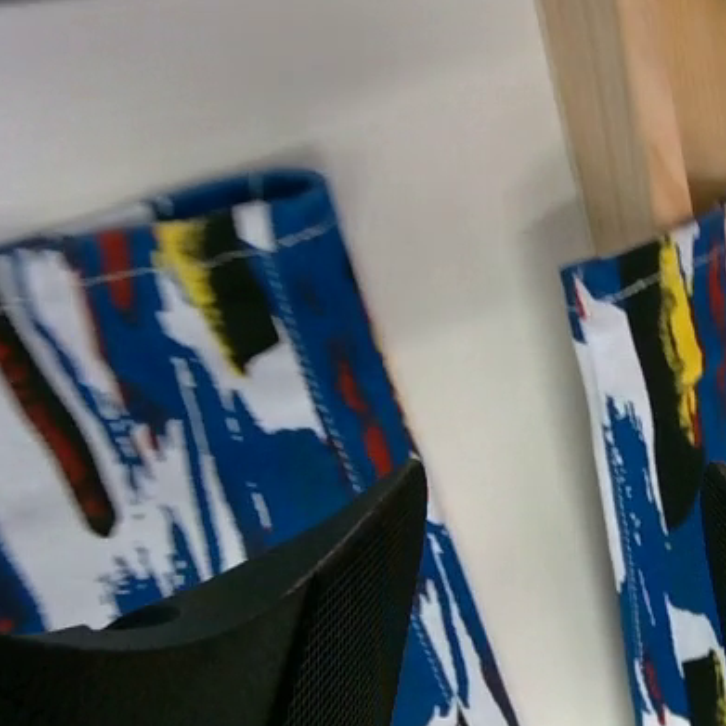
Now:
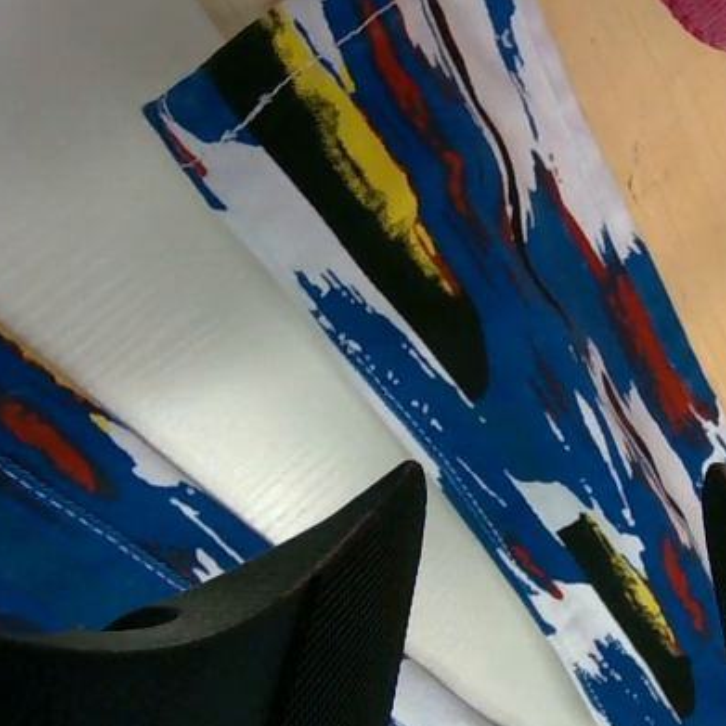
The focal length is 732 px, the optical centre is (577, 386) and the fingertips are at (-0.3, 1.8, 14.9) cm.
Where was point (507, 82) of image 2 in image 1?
out of view
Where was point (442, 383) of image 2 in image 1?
[654, 508]
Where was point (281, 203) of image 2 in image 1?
[620, 349]
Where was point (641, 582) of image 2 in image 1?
out of view
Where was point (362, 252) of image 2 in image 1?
[655, 396]
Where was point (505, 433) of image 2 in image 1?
[679, 563]
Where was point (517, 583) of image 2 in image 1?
[637, 696]
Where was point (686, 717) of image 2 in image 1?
out of view
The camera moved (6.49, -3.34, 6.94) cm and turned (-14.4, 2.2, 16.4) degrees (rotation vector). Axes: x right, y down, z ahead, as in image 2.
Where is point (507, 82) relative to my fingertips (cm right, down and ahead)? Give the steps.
In image 1: out of view, so can't triangulate
Estimated depth ≈ 23.6 cm
Right of the camera = (x − centre x) × depth / focal length = (507 − 577) × 23.6 / 732 = -2.3 cm
Down from the camera = (y − centre y) × depth / focal length = (82 − 386) × 23.6 / 732 = -9.8 cm
From the fingertips = (right, down, depth) − fingertips = (-2.3, -9.8, 23.6) − (-0.3, 1.8, 14.9) = (-2.0, -11.6, 8.7) cm
If I closed now, would that point be between the fingertips? no
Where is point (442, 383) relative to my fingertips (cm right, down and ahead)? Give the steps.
In image 1: (654, 508)
Lens distortion: small
Corrected for the turn = (654, 508) rotated by (14.4, -2.2, -16.4) degrees = (630, 303)
Disparity in x = 630 − 442 = 188 px
Pixels from centre = 630 − 577 = 53 px
Depth = (focal length × move right − pixels from centre × move ahead) / disparity = (732 × 6.49 − 53 × 6.94) / 188 = (4750.68 − 367.82) / 188 = 4382.86 / 188 = 23.3 cm
Right of the camera = (x − centre x) × depth / focal length = (442 − 577) × 23.3 / 732 = -4.3 cm
Down from the camera = (y − centre y) × depth / focal length = (383 − 386) × 23.3 / 732 = -0.1 cm
From the fingertips = (right, down, depth) − fingertips = (-4.3, -0.1, 23.3) − (-0.3, 1.8, 14.9) = (-4.0, -1.9, 8.4) cm
If I closed now, would that point be between the fingertips? no
